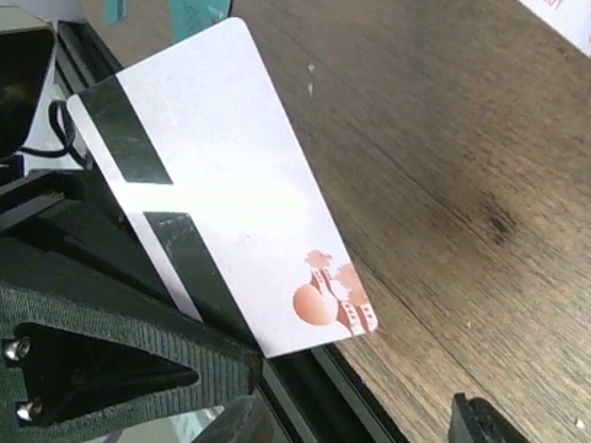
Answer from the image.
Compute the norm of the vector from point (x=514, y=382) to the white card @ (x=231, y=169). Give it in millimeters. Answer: I get 99 mm.
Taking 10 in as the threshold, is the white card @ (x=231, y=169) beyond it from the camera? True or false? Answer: False.
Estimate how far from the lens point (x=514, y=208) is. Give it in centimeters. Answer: The camera is 15 cm from point (x=514, y=208).
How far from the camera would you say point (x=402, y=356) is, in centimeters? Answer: Maybe 20 cm.
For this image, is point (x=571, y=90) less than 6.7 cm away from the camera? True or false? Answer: False.
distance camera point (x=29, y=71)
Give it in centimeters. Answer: Roughly 16 cm from the viewpoint.
